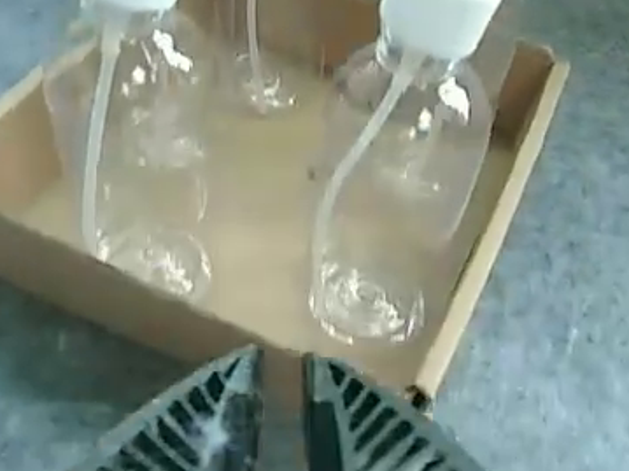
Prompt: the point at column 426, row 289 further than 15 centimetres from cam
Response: yes

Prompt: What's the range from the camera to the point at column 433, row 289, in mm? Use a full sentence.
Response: The range from the camera to the point at column 433, row 289 is 257 millimetres.

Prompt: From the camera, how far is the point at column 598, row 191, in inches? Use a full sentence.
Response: Looking through the camera, the point at column 598, row 191 is about 11.7 inches away.

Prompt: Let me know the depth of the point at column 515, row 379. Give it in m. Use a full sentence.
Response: The distance between the lens and the point at column 515, row 379 is 0.240 metres.

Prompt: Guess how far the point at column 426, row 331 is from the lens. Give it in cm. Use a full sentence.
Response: The point at column 426, row 331 lies at roughly 24.7 centimetres from the camera.

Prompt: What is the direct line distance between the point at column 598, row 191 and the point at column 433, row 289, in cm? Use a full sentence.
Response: The point at column 433, row 289 lies at a distance from the point at column 598, row 191 of about 8.6 centimetres.

